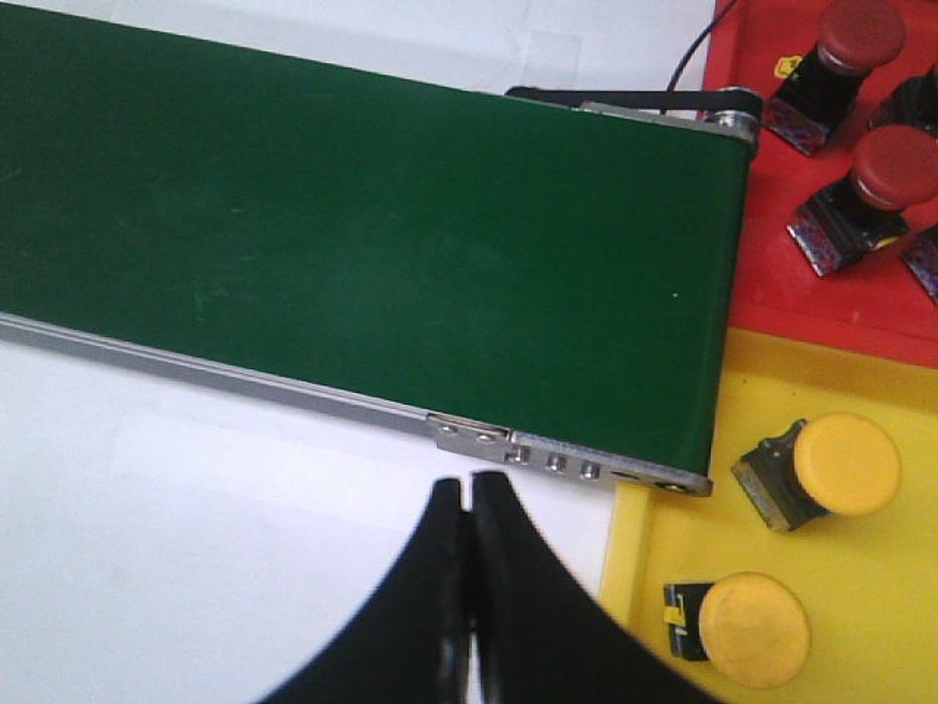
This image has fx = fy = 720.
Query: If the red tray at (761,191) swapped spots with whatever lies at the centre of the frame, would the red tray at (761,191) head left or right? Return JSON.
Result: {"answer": "left"}
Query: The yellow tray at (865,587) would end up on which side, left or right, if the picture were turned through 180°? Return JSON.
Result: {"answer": "left"}
